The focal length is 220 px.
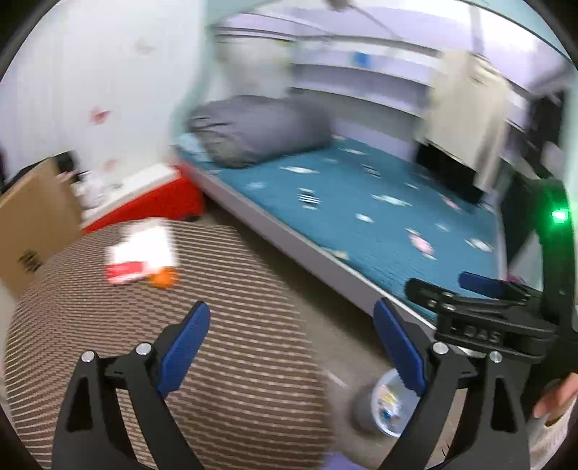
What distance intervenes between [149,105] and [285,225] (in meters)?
1.23

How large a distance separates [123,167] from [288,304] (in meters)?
1.52

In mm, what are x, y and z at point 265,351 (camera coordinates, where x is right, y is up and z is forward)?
(-26, -110, 202)

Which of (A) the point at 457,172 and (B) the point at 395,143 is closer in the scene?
(A) the point at 457,172

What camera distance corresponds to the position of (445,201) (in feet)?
3.36

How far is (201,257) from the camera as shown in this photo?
0.29 metres

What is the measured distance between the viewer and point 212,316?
0.23m

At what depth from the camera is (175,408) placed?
5.68 inches

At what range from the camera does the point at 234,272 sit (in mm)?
274

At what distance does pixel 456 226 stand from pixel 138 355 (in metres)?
1.17

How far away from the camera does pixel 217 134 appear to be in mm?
1030

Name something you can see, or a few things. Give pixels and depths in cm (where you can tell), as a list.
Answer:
- striped brown table [217, 362]: 18.8 cm
- small orange scrap [164, 278]: 25.0 cm
- white-and-red packet [141, 257]: 25.9 cm
- cardboard box [29, 224]

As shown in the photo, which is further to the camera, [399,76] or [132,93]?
[399,76]

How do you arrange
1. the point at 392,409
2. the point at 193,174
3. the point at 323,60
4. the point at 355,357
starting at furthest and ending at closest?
the point at 323,60, the point at 193,174, the point at 355,357, the point at 392,409

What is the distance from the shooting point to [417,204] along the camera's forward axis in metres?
0.97

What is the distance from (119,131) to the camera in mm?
956

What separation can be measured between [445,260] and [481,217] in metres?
0.61

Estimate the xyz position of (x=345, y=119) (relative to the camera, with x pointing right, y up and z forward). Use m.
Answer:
(0.453, 1.008, 1.604)
